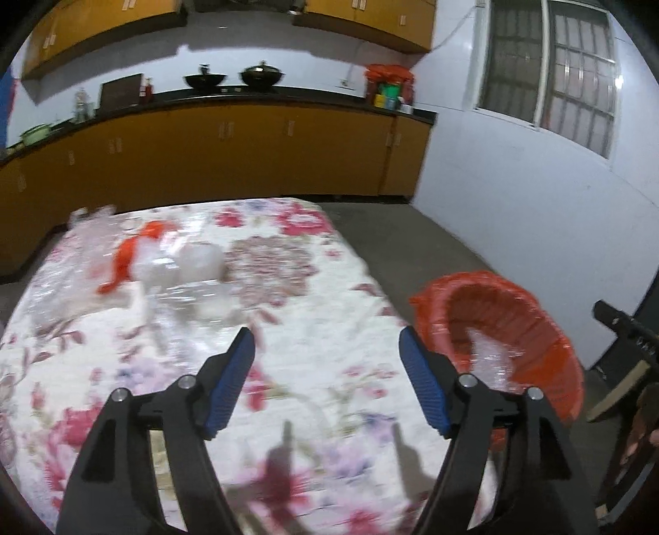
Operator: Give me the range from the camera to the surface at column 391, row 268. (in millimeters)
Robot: 1286
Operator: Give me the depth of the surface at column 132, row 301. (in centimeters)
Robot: 22.4
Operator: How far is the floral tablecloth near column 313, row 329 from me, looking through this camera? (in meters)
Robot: 0.239
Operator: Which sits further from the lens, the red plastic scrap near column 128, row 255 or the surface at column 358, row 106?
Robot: surface at column 358, row 106
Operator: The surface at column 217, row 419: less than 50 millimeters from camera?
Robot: no
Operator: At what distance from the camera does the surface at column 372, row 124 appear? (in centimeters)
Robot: 157.6
